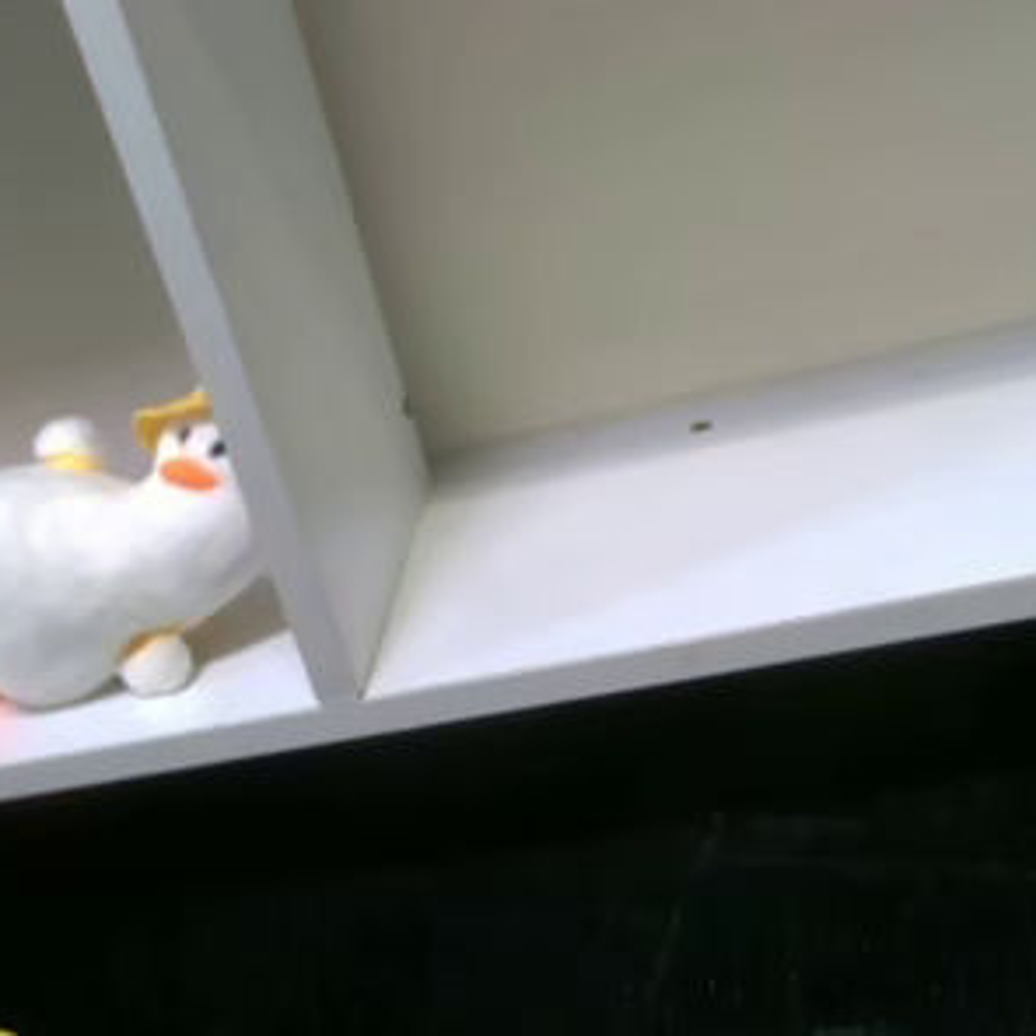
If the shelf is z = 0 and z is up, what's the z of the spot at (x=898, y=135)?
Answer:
Around 8.1 cm.
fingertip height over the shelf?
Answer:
Around 8.1 cm.
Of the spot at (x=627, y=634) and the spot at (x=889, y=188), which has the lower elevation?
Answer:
The spot at (x=627, y=634).
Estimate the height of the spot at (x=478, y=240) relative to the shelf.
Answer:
Around 8.2 cm.
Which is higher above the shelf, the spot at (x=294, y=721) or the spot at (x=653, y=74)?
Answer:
The spot at (x=653, y=74).
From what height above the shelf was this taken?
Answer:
Around 15.1 cm.
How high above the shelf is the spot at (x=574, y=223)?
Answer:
Around 8.0 cm.
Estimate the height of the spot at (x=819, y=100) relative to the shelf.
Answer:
Around 10.1 cm.
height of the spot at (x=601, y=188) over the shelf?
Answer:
Around 9.0 cm.
